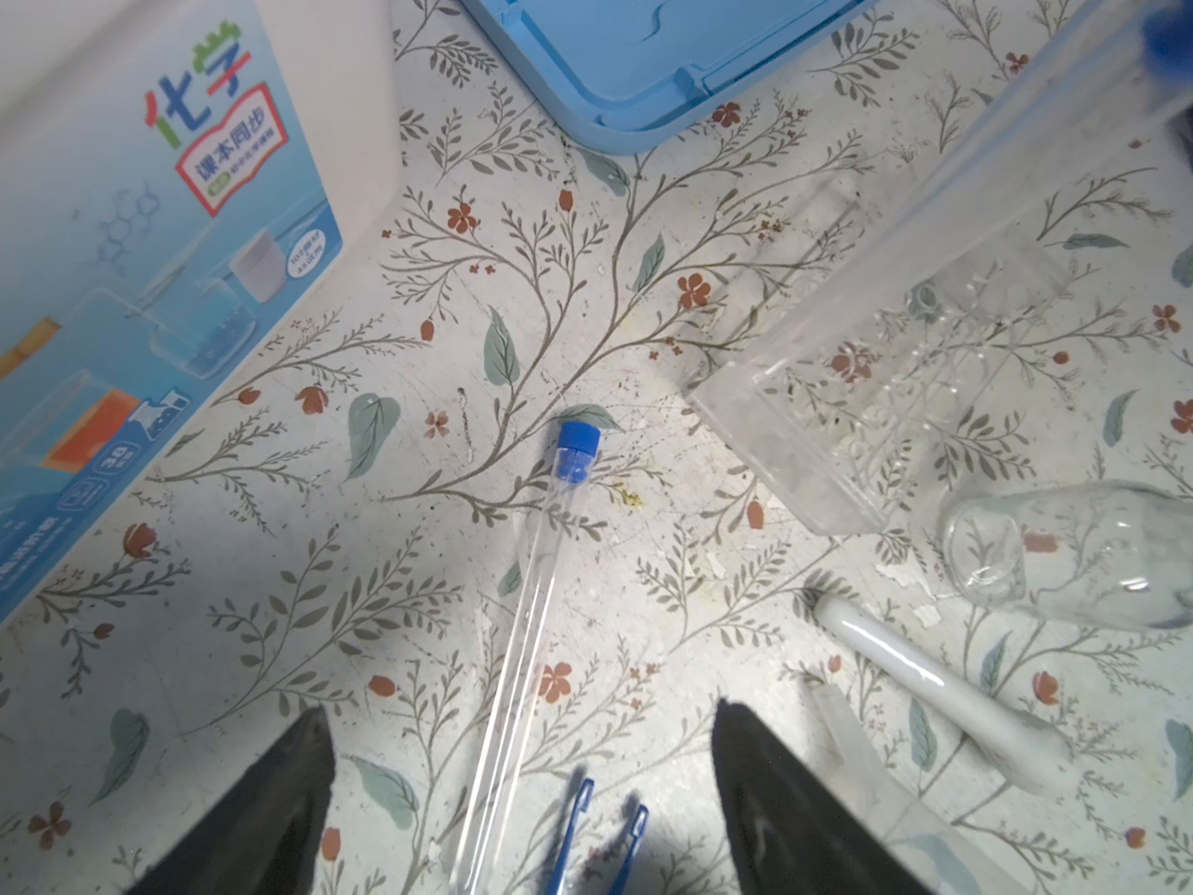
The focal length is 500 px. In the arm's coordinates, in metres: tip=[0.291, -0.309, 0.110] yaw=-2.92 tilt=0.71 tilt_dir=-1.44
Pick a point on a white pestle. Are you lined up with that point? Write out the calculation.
White pestle: at (1032, 753)
Where the gripper would land, going straight down: (499, 660)
Error right in the picture ≈ 0.186 m
Error up in the picture ≈ -0.031 m
Picture right, in the arm's axes = (cos(yaw), sin(yaw)) = (cos(-2.92), sin(-2.92)) = (-0.976, -0.220)
Picture up, in the arm's axes = (-sin(yaw), cos(yaw)) = (0.220, -0.976)
Move = error right × picture right + error up × picture up = 0.186 × (-0.976, -0.220) + (-0.031) × (0.220, -0.976) = (-0.188, -0.011) m
Goal = tip + move = (0.291, -0.309) + (-0.188, -0.011) = (0.103, -0.320) m
Length of the move = √((-0.188)² + (-0.011)²) = 0.188 m
Lined up (within 0.02 m)? 0.188 ≥ 0.02, so no
